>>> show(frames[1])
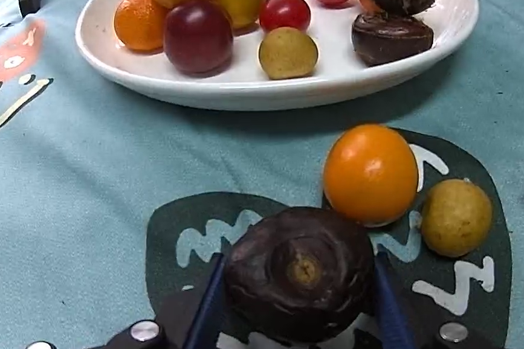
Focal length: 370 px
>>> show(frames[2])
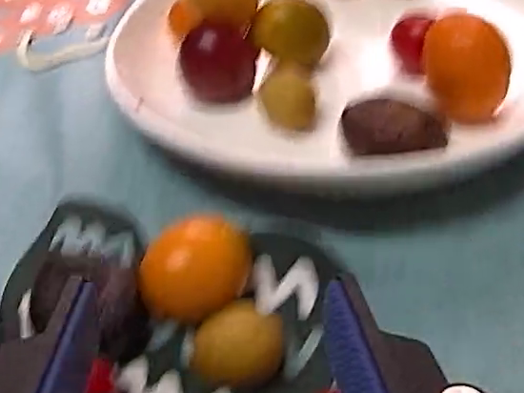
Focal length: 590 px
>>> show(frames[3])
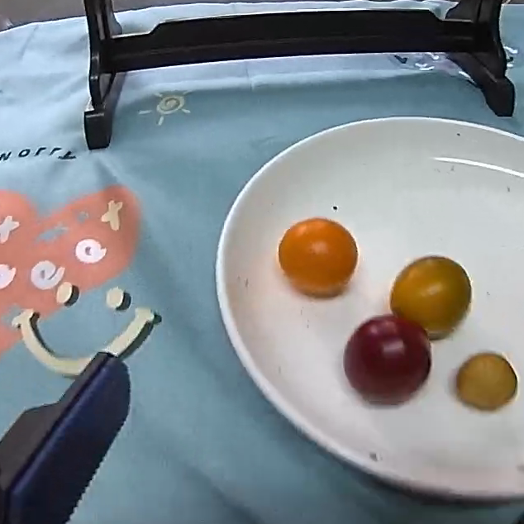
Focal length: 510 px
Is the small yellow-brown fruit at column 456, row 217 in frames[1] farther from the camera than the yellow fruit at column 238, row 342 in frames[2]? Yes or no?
No
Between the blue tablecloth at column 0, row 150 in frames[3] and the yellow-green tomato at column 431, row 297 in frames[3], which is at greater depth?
The blue tablecloth
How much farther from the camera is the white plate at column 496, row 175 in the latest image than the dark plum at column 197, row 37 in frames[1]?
171 mm
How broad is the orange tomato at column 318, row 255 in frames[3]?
Approx. 39 mm
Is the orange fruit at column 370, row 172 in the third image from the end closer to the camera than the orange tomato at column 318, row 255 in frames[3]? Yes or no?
Yes
